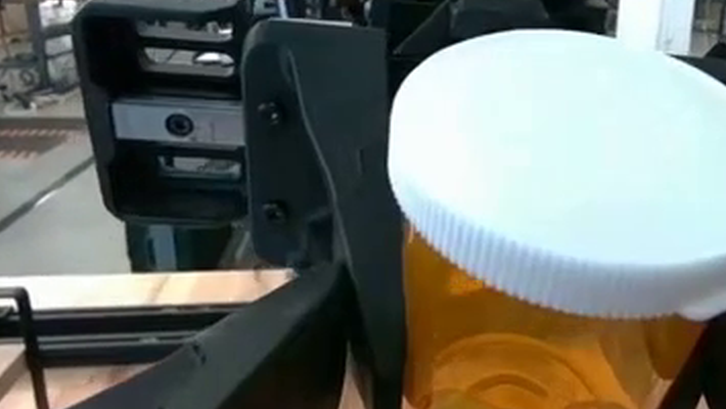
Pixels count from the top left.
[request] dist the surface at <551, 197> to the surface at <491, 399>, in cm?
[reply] 3.1 cm.
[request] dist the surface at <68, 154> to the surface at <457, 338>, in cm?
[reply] 455.7 cm.
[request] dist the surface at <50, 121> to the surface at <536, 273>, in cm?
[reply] 544.9 cm.
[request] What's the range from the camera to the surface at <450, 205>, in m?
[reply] 0.063 m.
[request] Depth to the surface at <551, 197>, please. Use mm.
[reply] 63 mm.
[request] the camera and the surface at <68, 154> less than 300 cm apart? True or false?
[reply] False.
